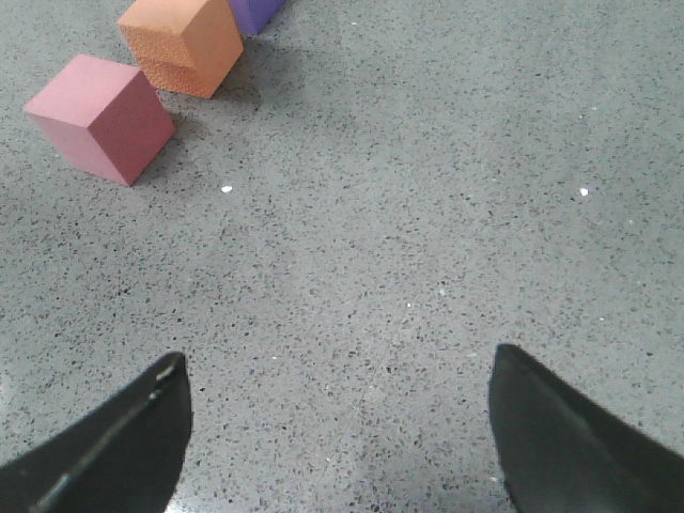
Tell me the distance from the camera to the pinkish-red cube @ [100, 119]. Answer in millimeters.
Around 342 millimetres
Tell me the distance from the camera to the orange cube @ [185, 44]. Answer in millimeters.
Around 381 millimetres
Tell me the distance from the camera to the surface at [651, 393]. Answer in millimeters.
Around 260 millimetres
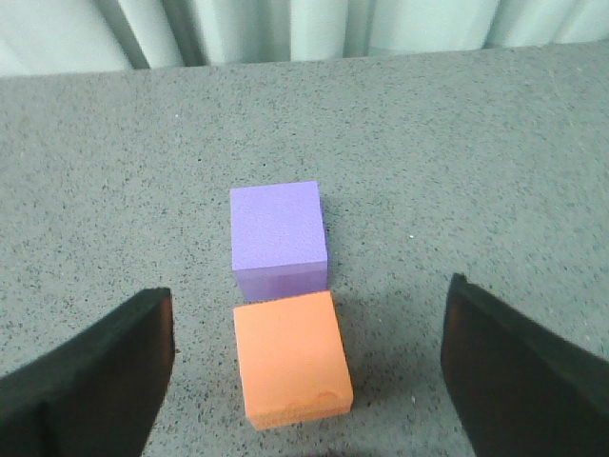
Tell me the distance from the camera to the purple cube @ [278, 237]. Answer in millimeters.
Around 298 millimetres
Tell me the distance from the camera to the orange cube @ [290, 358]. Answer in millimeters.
Around 260 millimetres
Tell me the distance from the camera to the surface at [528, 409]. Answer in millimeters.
Around 78 millimetres
